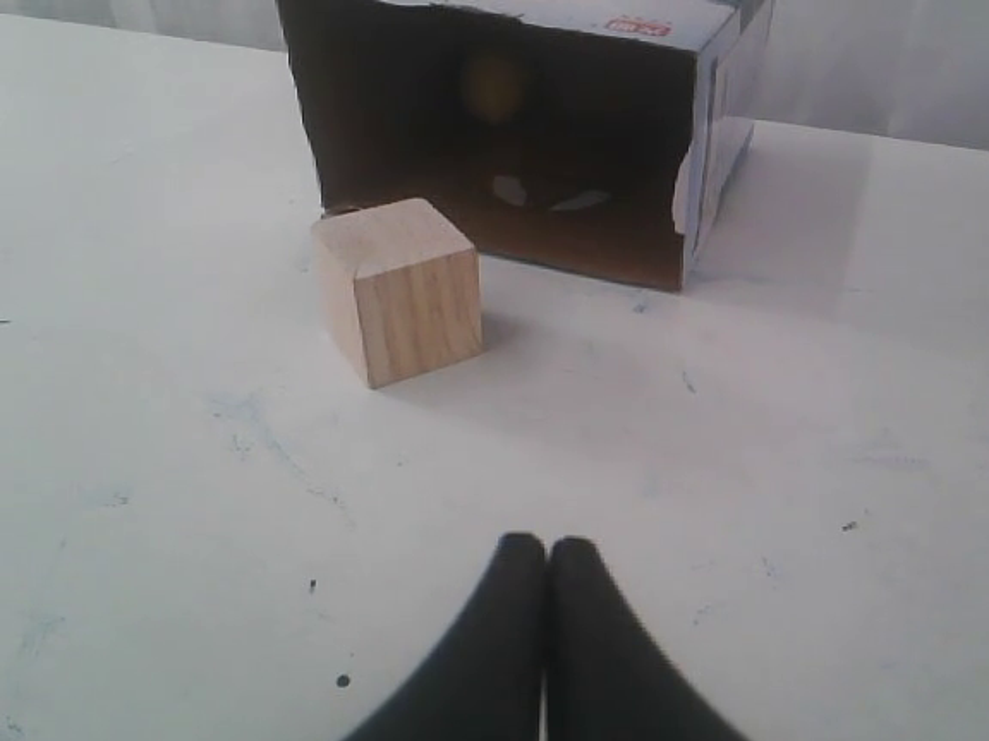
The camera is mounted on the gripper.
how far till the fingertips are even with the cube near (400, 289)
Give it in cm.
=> 26
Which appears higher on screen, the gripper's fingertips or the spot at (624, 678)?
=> The gripper's fingertips.
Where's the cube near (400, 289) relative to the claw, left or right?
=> left
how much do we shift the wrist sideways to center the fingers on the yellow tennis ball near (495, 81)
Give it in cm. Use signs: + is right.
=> -2
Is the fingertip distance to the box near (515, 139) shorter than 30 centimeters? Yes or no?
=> No.
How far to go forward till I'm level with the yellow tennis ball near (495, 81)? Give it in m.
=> 0.37
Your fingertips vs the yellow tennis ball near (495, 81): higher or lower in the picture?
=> Lower.
